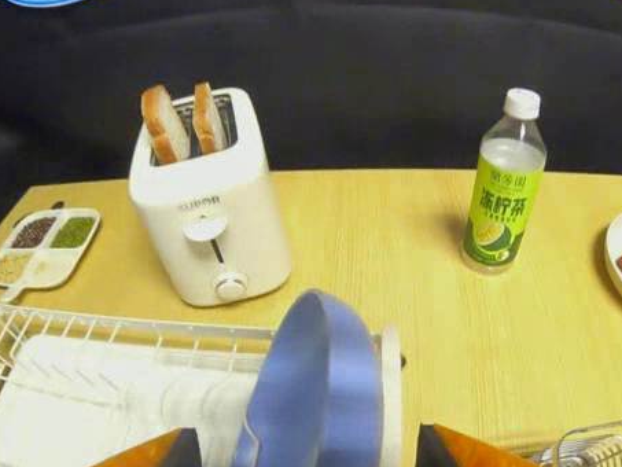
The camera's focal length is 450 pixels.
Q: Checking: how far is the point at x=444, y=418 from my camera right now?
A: 0.328 metres
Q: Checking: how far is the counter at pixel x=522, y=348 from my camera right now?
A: 0.369 metres
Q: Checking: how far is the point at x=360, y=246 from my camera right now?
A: 0.495 metres
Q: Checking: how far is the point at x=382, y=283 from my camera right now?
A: 0.450 metres
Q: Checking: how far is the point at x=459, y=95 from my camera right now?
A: 0.599 metres
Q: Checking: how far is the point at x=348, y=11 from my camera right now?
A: 0.513 metres
